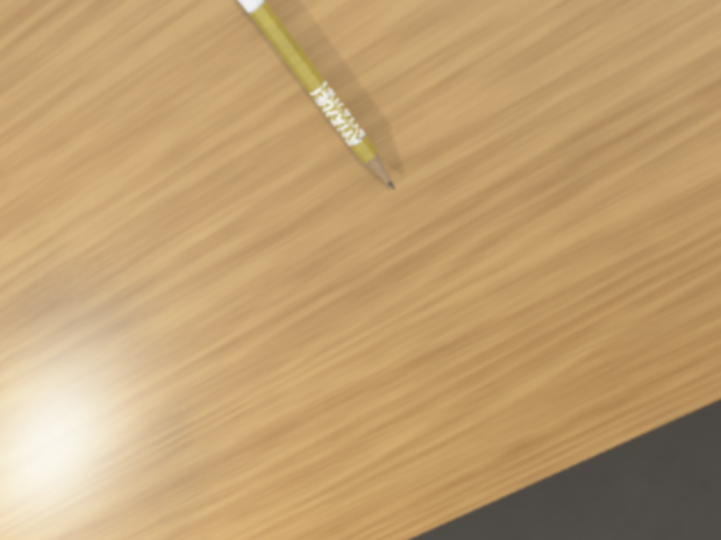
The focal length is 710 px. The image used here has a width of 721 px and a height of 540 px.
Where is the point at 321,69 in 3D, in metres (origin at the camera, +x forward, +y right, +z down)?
(0.359, -0.020, -0.102)

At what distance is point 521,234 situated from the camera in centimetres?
41.2

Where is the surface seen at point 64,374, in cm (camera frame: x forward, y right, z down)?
(42.9, -18.5, 6.5)

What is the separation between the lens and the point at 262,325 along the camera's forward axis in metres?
0.425

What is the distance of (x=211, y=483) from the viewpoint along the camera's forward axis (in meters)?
0.479

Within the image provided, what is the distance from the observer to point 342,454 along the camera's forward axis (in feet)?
1.562

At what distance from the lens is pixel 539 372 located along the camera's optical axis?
18.02 inches

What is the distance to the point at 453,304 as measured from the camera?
0.429m

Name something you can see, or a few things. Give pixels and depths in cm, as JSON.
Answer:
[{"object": "pencil", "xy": [309, 76], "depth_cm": 35.1}]

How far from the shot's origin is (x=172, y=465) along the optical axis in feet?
1.538

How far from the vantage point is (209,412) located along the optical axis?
45.1 cm
